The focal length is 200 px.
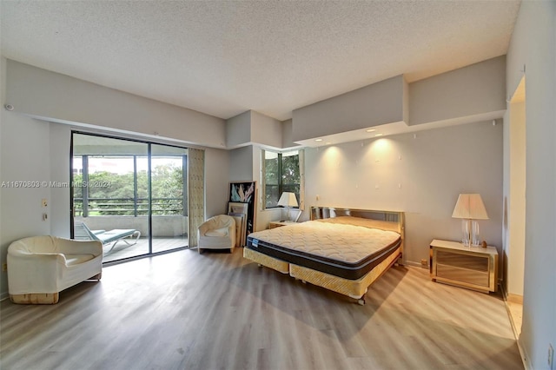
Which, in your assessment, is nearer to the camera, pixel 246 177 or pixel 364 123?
pixel 364 123

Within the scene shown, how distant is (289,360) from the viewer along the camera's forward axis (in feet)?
5.47

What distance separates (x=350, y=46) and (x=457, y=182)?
2.69 metres

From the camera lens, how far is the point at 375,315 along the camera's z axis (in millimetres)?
2258

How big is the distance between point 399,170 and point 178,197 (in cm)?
509

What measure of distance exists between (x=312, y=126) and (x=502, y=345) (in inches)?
147

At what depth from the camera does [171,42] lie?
236 cm

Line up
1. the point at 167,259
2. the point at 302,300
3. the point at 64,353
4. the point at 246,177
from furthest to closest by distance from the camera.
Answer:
the point at 246,177 → the point at 167,259 → the point at 302,300 → the point at 64,353

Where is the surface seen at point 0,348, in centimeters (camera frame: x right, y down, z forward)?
(-245, 145, 181)

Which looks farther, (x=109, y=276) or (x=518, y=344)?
(x=109, y=276)

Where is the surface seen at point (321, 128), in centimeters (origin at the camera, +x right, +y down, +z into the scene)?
(84, -109, 400)

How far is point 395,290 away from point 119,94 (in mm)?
5360

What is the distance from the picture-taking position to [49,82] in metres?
2.92

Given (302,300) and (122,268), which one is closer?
(302,300)

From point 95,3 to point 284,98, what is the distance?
8.94ft

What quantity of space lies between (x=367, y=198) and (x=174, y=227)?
486cm

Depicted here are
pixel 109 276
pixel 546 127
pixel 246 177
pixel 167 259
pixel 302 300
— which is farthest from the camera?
pixel 246 177

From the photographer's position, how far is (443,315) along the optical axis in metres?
2.24

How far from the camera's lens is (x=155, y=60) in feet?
8.80

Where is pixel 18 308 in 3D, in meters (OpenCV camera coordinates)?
(-3.04, 1.45, 2.41)

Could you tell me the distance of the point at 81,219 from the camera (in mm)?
3955

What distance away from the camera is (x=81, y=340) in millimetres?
1908

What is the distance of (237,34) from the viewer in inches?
87.1
